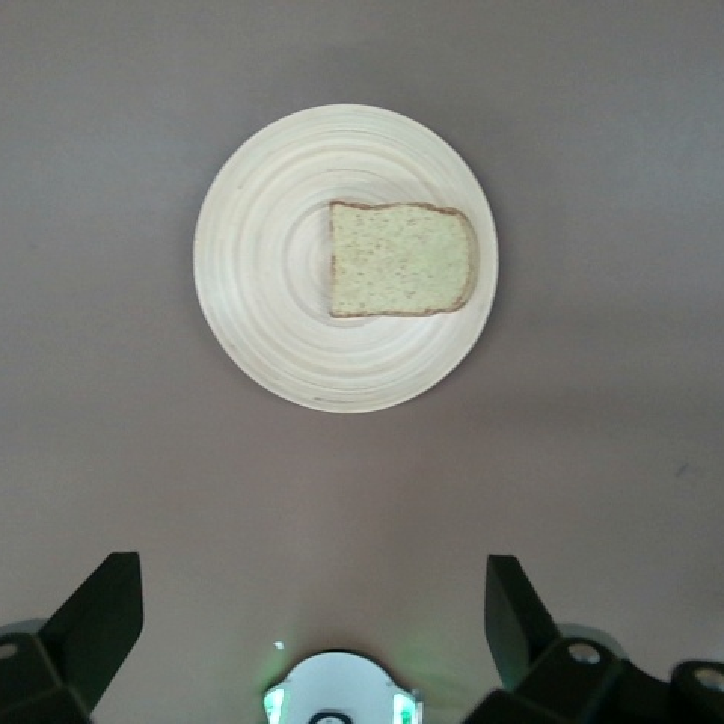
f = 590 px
breadth of the toast @ (x=398, y=261)	144mm
distance camera to the plate @ (x=269, y=300)	619mm
camera depth of the toast @ (x=398, y=261)	582mm
